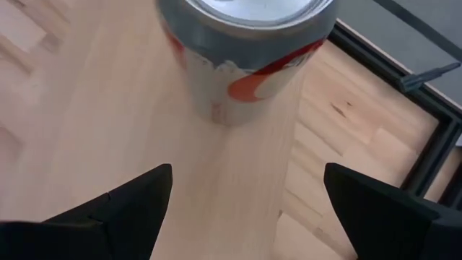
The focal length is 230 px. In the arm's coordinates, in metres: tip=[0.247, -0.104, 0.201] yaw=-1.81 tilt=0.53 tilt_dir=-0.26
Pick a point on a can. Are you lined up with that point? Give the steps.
Can: at (244, 42)
Going straight down, the gripper lands at: (241, 171)
Offset right in the picture ~ -0.006 m
Offset up in the picture ~ 0.041 m
Picture right, in the arm's axes = (cos(yaw), sin(yaw)) = (cos(-1.81), sin(-1.81)) = (-0.237, -0.972)
Picture up, in the arm's axes = (-sin(yaw), cos(yaw)) = (0.972, -0.237)
Move = offset right * picture right + offset up * picture up = -0.006 * (-0.237, -0.972) + 0.041 * (0.972, -0.237) = (0.041, -0.004) m
Target = tip + move = (0.247, -0.104) + (0.041, -0.004) = (0.288, -0.108) m
Distance to move = sqrt(0.041**2 + (-0.004)**2) = 0.041 m
Lined up (within 0.02 m)? 0.041 >= 0.02, so no
